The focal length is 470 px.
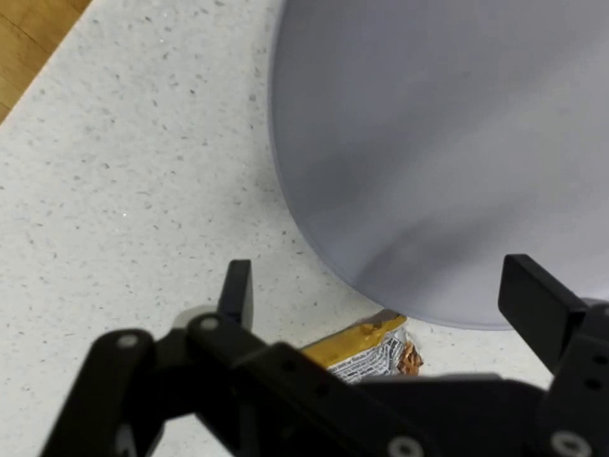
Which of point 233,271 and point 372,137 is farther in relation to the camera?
point 372,137

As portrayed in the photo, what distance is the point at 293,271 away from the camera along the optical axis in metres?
0.25

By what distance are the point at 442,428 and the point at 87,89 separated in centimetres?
18.1

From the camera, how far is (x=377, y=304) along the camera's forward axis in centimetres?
27.0

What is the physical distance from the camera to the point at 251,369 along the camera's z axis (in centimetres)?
9.2

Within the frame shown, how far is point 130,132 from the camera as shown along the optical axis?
0.658 ft

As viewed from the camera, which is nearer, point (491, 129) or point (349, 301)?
point (491, 129)

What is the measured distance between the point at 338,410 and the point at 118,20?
16.7 cm

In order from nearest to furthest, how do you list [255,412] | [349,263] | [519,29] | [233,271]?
[255,412] → [233,271] → [519,29] → [349,263]

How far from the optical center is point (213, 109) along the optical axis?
198 mm

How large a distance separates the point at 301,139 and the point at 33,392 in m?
0.23

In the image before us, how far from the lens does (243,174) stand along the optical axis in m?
0.22

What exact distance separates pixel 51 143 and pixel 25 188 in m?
0.03

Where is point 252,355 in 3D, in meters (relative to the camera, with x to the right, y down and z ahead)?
(-0.011, 0.027, 0.097)

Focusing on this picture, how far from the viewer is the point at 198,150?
0.21m

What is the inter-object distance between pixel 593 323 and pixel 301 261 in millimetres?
149

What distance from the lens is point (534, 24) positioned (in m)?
0.19

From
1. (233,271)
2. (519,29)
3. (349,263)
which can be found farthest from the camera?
(349,263)

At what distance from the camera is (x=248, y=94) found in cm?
19.6

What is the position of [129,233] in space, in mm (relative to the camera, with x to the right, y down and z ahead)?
(-87, 3, 229)

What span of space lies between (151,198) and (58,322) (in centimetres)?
10.1

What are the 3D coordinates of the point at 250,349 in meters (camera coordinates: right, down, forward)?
(-0.012, 0.027, 0.102)
